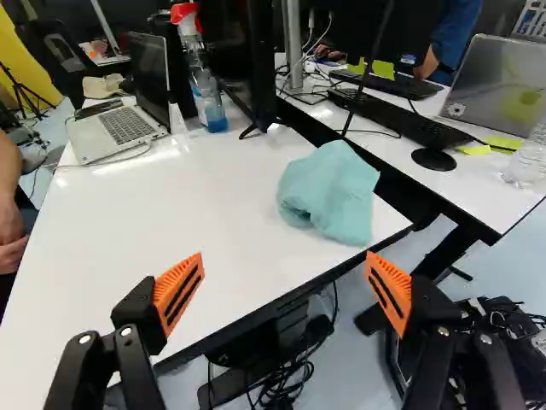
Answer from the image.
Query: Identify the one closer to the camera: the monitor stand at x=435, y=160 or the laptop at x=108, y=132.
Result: monitor stand
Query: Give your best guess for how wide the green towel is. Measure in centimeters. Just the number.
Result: 17.4
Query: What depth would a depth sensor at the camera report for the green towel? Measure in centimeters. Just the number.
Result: 36.1
